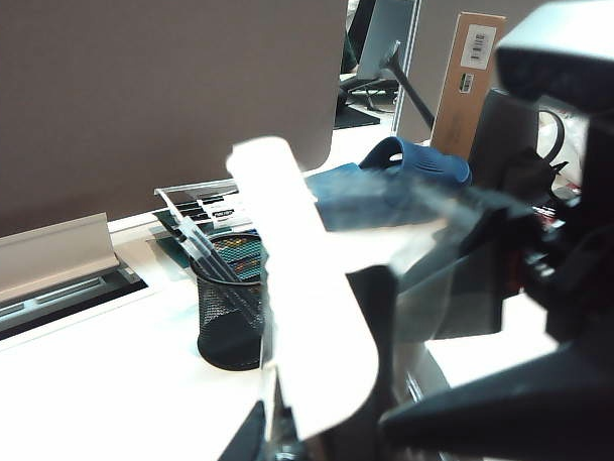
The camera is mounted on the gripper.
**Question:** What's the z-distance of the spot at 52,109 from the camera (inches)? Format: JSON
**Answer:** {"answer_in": 19.8}

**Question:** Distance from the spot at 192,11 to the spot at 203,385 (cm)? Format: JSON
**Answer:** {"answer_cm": 43.3}

